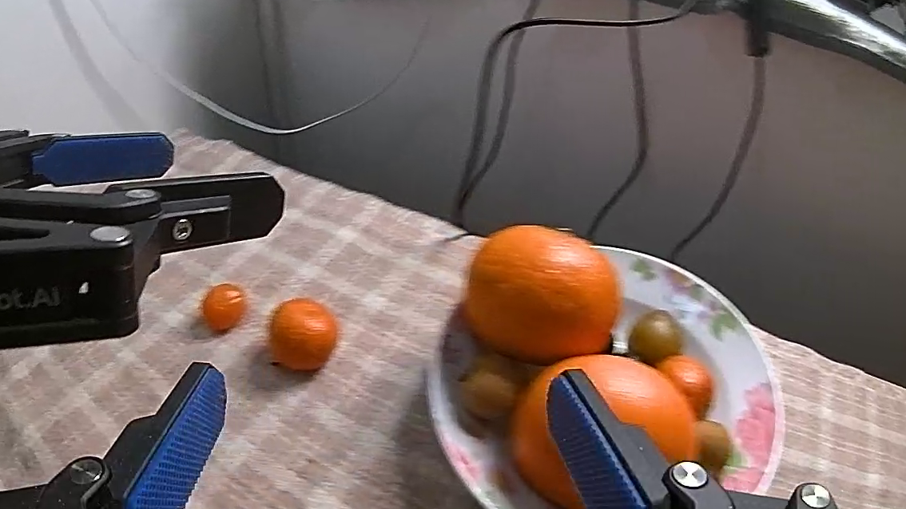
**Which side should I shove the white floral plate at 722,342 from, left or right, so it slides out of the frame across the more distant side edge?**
right

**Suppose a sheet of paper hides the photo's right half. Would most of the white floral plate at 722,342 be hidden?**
yes

